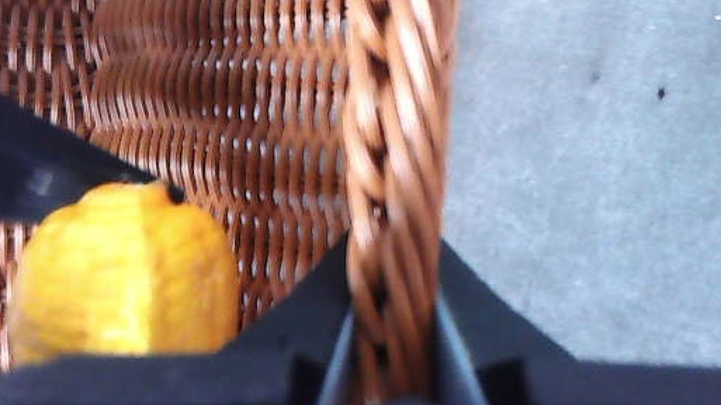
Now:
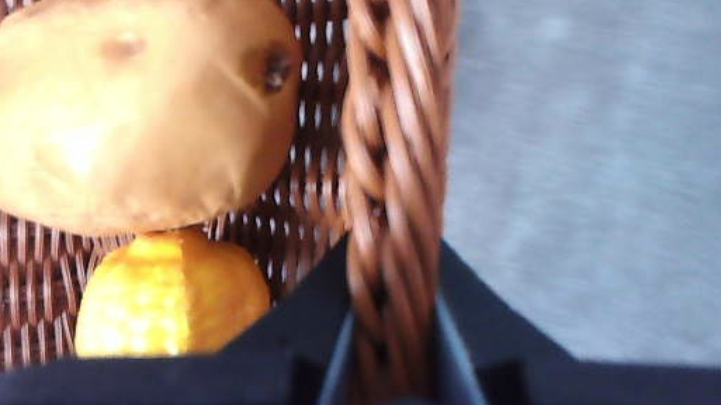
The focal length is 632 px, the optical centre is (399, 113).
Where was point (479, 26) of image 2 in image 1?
out of view
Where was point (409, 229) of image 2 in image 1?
moved
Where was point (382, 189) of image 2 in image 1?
moved
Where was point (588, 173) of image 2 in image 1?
out of view
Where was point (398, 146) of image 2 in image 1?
moved
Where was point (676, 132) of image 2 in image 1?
out of view
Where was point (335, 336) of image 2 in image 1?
on the gripper
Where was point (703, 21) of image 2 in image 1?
out of view
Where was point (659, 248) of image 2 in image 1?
out of view
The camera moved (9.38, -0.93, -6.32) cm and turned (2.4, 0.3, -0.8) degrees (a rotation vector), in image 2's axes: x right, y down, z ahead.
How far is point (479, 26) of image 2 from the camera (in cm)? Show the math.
Same point in image 1: out of view, so can't triangulate
Depth by eye ≈ 29.0 cm
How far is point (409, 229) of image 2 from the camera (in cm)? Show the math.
Same point in image 1: it moved, so can't triangulate
Depth by eye ≈ 9.4 cm
